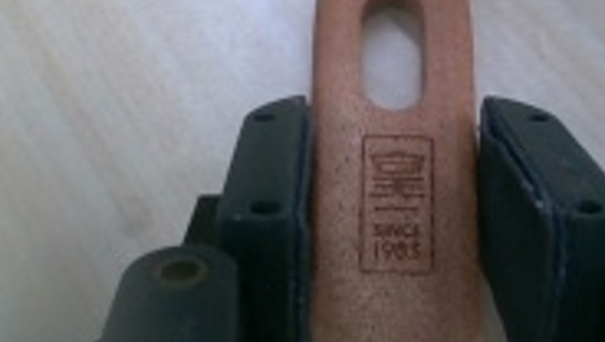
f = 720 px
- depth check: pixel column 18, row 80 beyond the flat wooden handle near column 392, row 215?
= yes
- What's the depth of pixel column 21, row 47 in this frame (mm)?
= 122
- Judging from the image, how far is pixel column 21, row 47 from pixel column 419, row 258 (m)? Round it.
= 0.08
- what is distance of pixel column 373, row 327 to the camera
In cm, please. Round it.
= 9
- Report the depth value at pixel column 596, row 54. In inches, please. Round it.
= 4
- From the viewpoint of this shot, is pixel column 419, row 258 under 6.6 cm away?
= no
